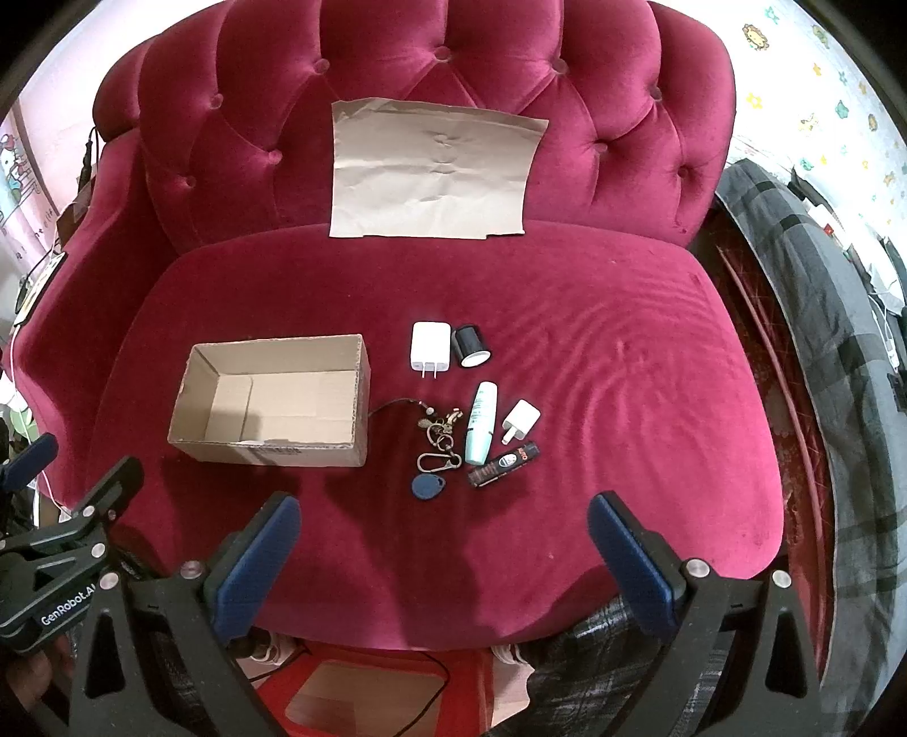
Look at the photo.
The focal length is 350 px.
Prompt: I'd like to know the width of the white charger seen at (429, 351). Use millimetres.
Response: 43

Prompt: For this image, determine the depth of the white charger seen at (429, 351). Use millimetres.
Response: 376

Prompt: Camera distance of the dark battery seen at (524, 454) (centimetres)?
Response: 34.3

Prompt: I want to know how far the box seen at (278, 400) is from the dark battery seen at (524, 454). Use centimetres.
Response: 27.8

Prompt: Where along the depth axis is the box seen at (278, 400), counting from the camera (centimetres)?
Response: 36.5

